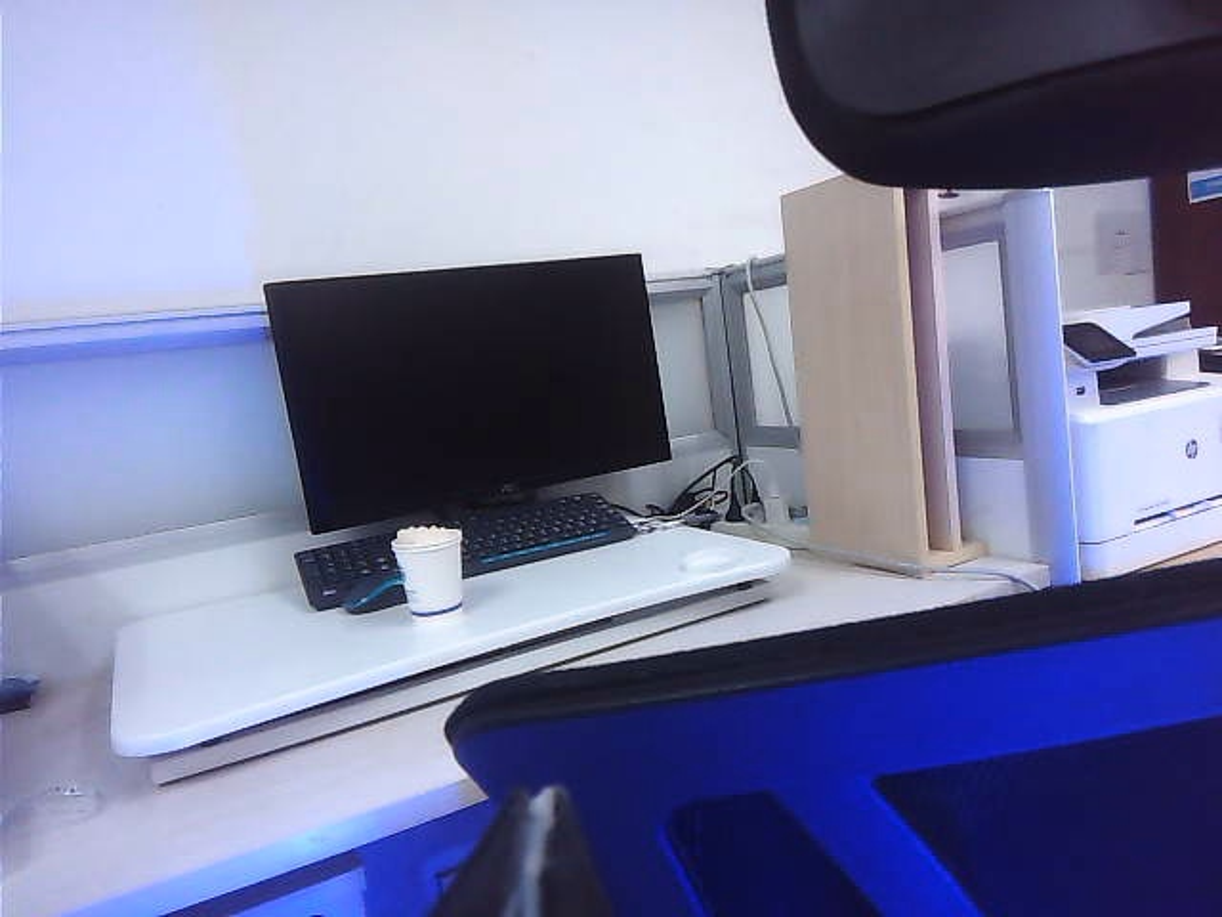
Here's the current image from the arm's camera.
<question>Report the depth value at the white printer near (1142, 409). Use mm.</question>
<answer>1047 mm</answer>
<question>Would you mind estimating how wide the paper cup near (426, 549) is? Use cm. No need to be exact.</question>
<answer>6 cm</answer>
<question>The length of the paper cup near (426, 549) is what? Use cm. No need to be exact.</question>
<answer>9 cm</answer>
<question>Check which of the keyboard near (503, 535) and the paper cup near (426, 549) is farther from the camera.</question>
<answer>the keyboard</answer>
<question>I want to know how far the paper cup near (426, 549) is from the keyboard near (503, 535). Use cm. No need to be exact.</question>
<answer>24 cm</answer>
